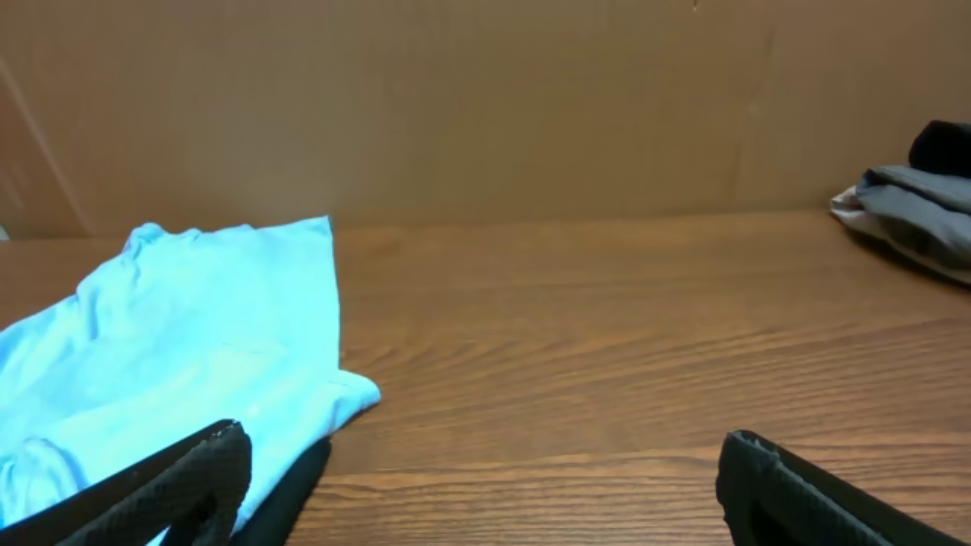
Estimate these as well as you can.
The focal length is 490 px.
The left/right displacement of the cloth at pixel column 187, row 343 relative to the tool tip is 9.4 in to the left.
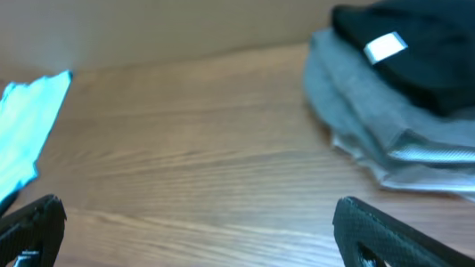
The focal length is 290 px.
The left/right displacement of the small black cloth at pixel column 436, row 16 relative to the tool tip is 11.7 in to the right.
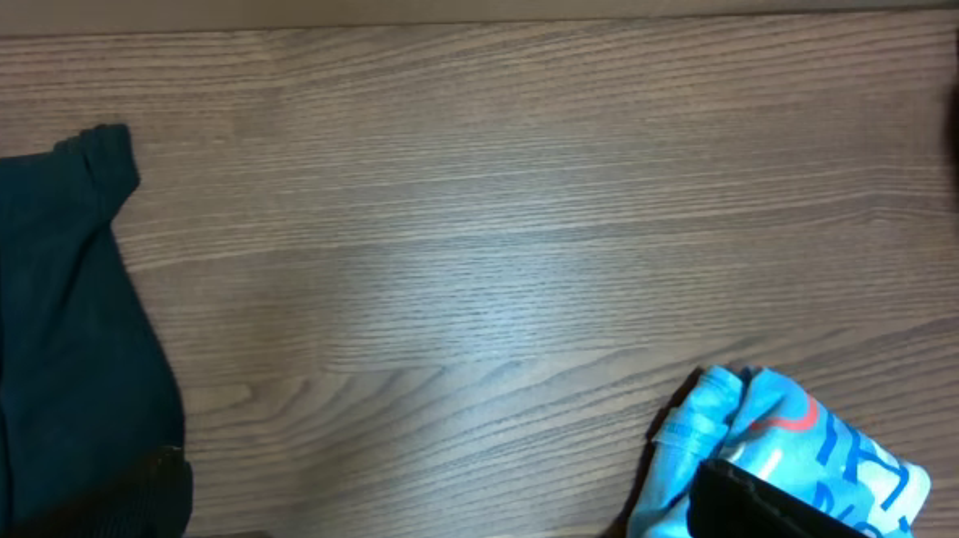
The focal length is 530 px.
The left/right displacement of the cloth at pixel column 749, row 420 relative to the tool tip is 8.2 in to the right.
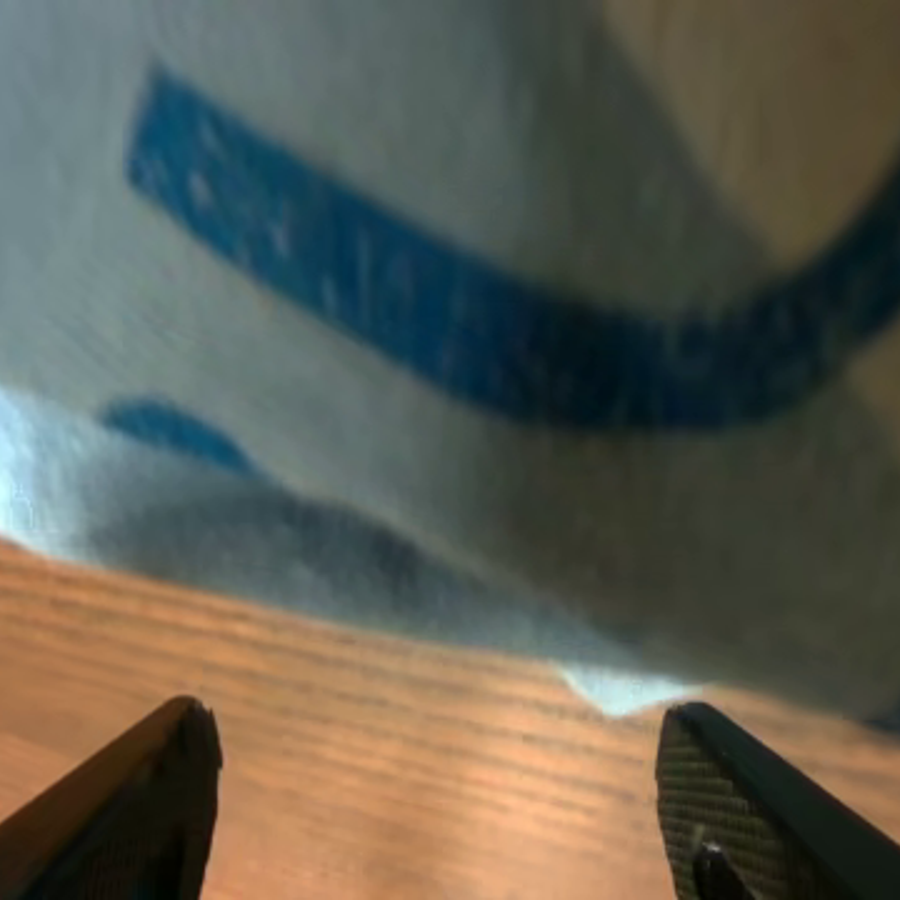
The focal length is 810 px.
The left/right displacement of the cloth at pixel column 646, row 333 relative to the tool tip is 1.0 in to the right.
